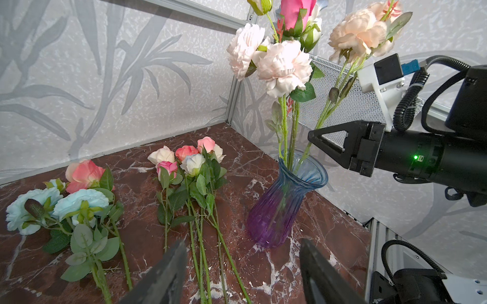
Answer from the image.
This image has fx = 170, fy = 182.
Q1. Does a tool sliding straight from the vase to the pale blue rose at (68,205) move toward the image's right edge?
A1. no

Q2. Would the pale pink peony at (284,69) lead if the vase and the pale pink peony got reeled in toward the camera together?
A2. yes

Q3. If someone denied that the pale pink peony is nearer the camera than the vase, would they be wrong or right?
A3. wrong

Q4. To drag a cursor across this photo from the pale blue rose at (68,205) to the vase, which way would you move the mouse, right or left?
A4. right

Q5. In the camera's view, would moving the gripper a little to the right bring it sideways nearer to the pale pink peony?
A5. yes

